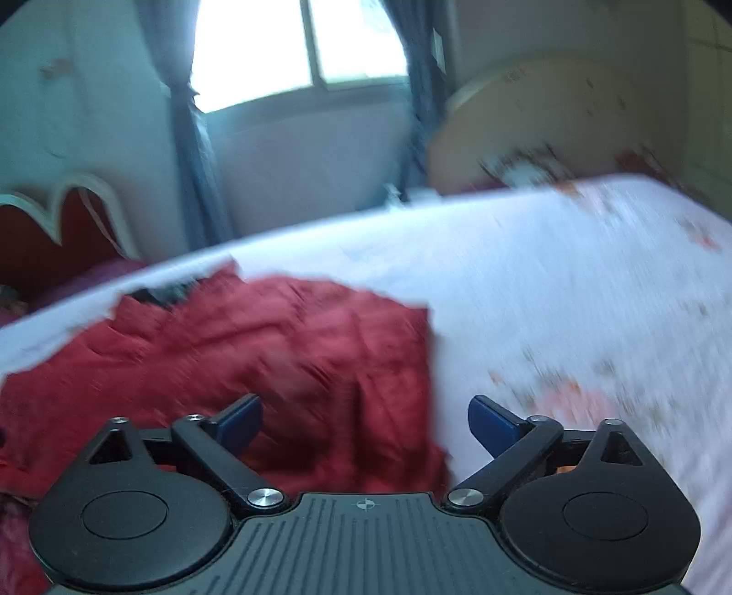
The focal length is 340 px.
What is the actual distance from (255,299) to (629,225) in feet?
1.894

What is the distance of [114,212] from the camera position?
1.077 m

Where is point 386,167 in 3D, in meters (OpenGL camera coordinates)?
(0.093, 0.621, -1.321)

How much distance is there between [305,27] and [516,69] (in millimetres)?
870

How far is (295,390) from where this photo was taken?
212 millimetres

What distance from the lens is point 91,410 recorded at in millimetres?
239

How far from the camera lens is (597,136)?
125.0 centimetres

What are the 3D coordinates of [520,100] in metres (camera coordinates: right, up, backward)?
(0.667, 0.924, -1.134)

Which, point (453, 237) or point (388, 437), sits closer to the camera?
point (388, 437)

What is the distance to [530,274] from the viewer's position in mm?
354

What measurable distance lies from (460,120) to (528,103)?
0.351 m

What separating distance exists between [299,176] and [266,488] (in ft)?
4.515

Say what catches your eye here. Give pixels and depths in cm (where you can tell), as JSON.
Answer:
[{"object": "jacket", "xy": [256, 366]}, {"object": "sheet", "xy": [572, 284], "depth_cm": 32.9}]

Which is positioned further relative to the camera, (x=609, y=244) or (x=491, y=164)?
(x=491, y=164)

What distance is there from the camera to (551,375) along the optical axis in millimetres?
245

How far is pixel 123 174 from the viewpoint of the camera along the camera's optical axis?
41.12 inches

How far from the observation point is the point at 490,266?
0.380 metres

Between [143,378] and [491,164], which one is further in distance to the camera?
[491,164]
